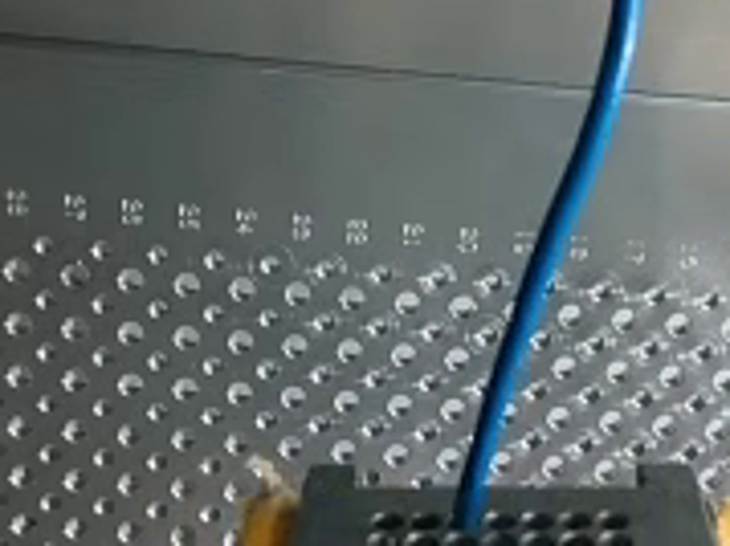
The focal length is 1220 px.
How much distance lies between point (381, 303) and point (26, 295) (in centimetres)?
12.8

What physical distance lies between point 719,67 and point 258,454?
21.9 cm

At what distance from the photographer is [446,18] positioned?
42.3 centimetres

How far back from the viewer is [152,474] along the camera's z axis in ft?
1.546

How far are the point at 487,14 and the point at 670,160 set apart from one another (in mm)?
81

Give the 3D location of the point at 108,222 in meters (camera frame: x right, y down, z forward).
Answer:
(-0.091, -0.018, 0.450)

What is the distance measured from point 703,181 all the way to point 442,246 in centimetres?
9.5

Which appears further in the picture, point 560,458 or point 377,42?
point 560,458

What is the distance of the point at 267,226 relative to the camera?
44.5 cm

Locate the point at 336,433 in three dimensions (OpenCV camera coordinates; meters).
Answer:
(-0.011, 0.061, 0.462)

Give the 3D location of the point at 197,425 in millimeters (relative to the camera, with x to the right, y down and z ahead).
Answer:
(-62, 58, 465)

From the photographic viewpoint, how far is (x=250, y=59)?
43.3cm

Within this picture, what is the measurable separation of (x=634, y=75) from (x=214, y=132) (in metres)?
0.147

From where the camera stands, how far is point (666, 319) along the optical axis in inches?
17.35

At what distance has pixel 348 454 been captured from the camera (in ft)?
1.524

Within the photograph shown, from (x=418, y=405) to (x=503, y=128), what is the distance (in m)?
0.107

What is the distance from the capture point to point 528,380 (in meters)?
0.450

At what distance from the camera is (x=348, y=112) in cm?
43.3

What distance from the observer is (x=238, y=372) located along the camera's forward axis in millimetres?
459
